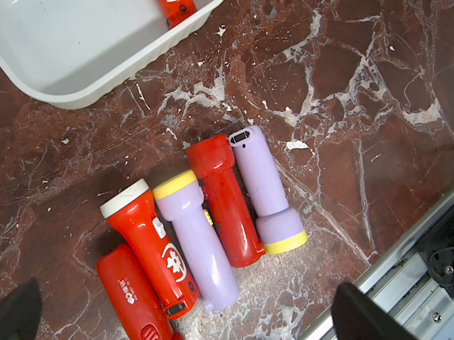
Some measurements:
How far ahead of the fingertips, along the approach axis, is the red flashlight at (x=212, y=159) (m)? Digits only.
0.189
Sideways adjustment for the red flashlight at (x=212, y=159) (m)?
0.028 right
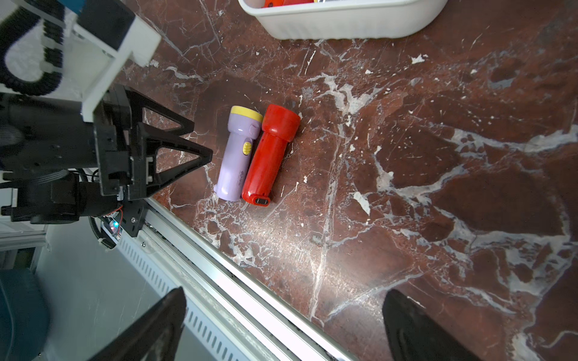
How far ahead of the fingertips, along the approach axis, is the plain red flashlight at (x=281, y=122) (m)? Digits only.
0.185
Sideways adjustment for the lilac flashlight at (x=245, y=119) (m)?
0.050 left
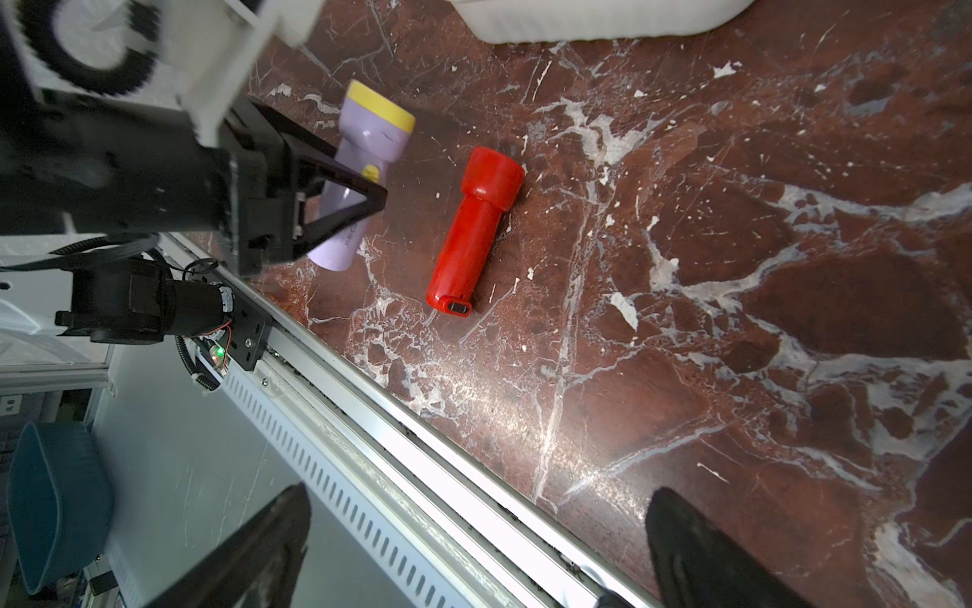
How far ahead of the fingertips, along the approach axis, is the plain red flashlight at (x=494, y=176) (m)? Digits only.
0.201
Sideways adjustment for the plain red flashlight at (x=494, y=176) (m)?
0.012 right
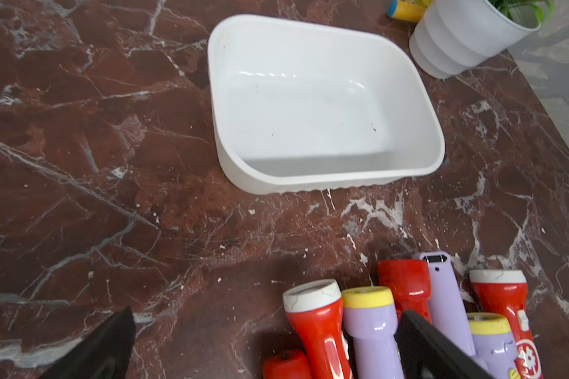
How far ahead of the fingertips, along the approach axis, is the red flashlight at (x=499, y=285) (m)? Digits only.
0.139
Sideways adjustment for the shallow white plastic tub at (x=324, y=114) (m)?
0.075 right
